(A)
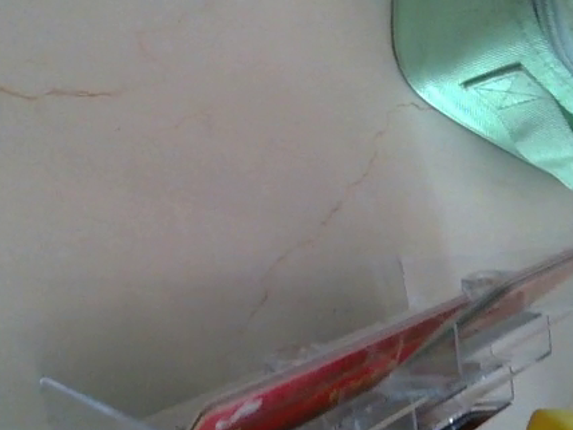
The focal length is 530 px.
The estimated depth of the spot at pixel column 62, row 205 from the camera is 18.6 centimetres.
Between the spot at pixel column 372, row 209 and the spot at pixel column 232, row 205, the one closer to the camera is the spot at pixel column 232, row 205.
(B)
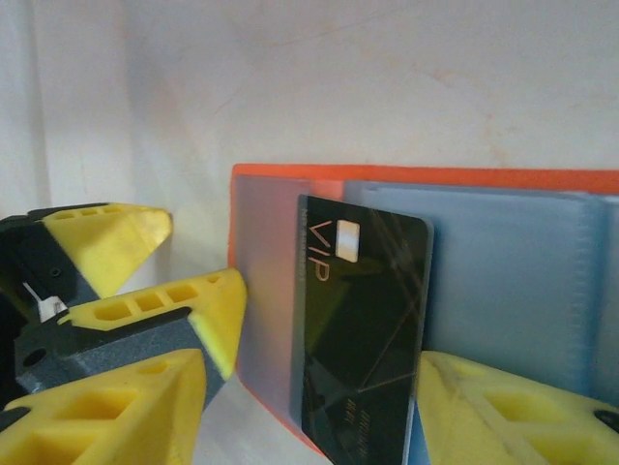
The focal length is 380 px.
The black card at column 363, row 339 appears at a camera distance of 11.2 centimetres.
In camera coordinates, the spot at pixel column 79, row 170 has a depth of 38.7 centimetres.
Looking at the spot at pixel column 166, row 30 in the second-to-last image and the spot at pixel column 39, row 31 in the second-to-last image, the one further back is the spot at pixel column 166, row 30 in the second-to-last image.
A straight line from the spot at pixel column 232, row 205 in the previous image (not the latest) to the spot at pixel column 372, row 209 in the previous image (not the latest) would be 9.1 centimetres long.
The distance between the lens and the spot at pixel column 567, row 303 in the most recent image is 7.7 centimetres.
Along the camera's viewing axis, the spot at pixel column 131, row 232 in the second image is 21.4 centimetres out.
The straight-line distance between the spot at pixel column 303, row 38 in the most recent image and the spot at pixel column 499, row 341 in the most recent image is 11.1 centimetres.
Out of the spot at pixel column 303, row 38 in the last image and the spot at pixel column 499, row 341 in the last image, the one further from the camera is the spot at pixel column 303, row 38 in the last image.
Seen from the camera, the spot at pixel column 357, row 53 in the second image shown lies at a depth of 11.3 centimetres.
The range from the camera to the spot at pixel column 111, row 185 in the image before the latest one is 19.9 centimetres.
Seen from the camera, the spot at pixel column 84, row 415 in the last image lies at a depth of 7.1 centimetres.
